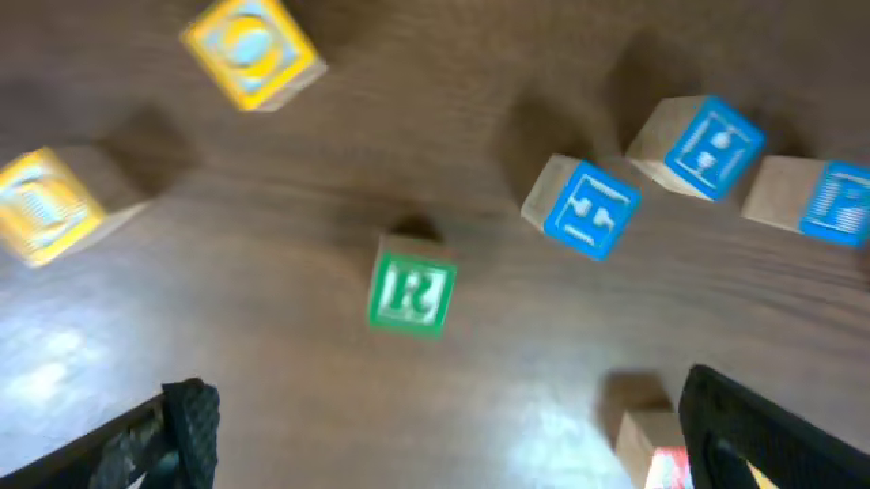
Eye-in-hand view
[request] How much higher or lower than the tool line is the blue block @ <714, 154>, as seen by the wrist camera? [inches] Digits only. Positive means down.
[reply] -1.2
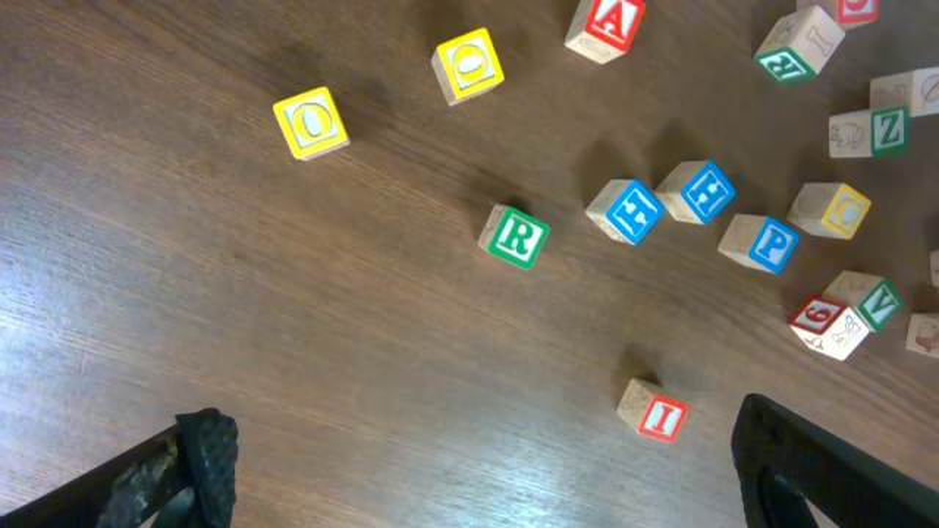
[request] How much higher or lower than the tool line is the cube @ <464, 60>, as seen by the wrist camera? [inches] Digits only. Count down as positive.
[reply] -2.3
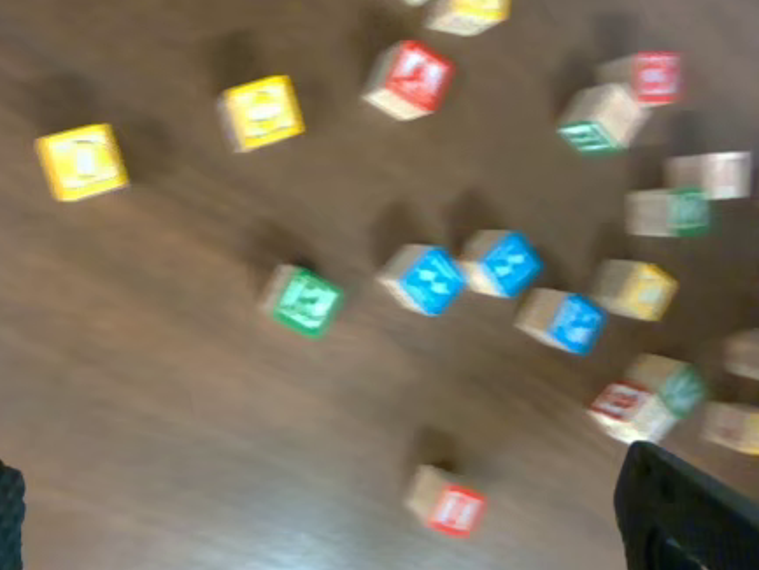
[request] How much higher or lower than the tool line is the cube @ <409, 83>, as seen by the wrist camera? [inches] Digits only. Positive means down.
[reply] -1.4
